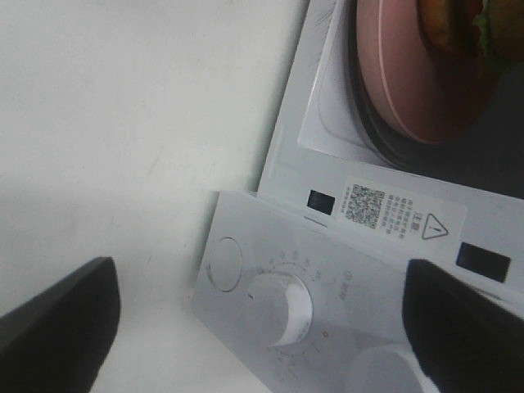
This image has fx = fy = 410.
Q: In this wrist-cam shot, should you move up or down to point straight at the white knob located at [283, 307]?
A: Down.
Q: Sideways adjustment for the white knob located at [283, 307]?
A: Right by 1.2 centimeters.
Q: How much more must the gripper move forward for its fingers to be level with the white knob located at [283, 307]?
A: 7.3 centimeters.
